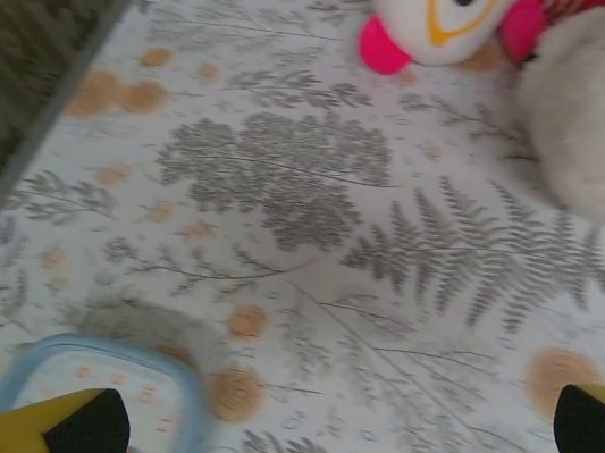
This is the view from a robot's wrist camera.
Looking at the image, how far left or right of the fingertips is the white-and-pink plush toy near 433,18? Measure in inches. 2.4 inches to the right
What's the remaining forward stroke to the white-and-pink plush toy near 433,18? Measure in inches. Around 9.7 inches
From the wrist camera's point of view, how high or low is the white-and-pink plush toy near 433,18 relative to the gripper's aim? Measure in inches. 3.1 inches up
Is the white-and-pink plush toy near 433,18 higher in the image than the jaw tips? Yes
